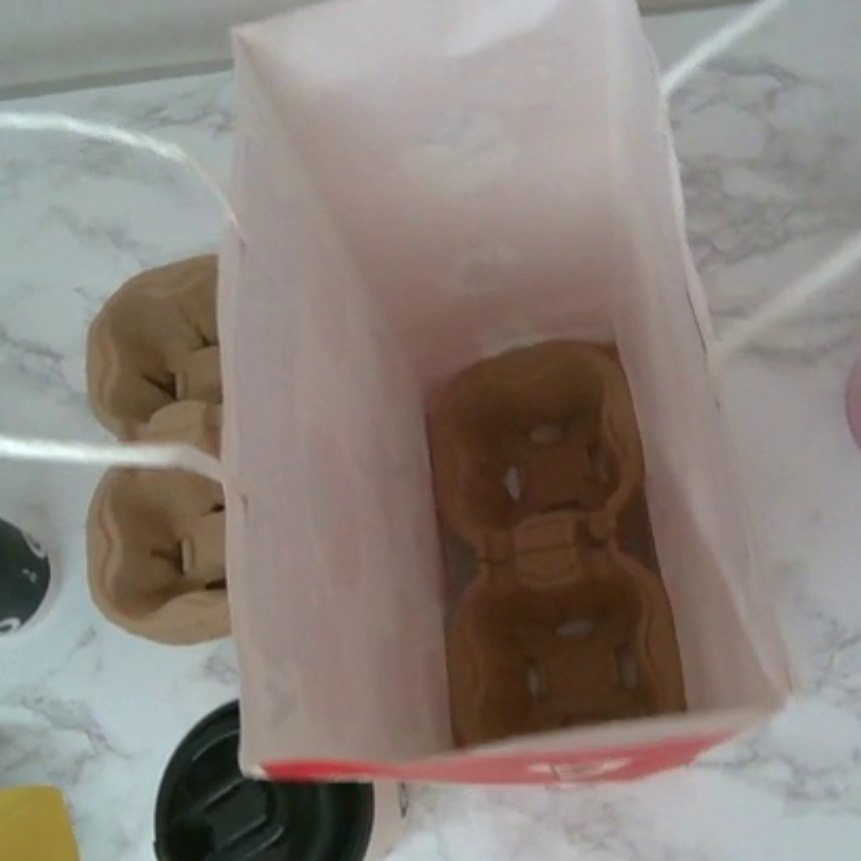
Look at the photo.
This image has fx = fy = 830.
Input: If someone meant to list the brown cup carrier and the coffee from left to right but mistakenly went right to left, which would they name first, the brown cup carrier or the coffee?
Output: the brown cup carrier
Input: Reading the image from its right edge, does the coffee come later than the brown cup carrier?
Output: yes
